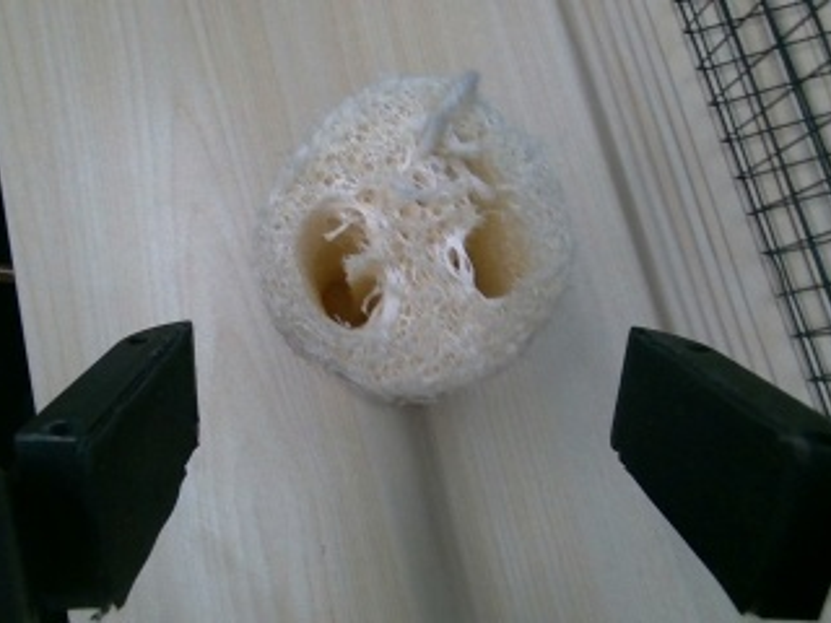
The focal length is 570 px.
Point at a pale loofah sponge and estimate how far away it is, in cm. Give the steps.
Location: (416, 242)
Opposite edges: (293, 346), (531, 141)
Apparent size = sqrt((531 - 293)^2 + (346 - 141)^2) = 314 px
True size: about 5.9 cm
Depth = focal length * true size / apparent size = 570 * 5.9 / 314 = 10.7 cm
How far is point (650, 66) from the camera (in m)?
0.191
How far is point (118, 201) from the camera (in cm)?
20.0
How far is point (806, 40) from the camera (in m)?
0.187
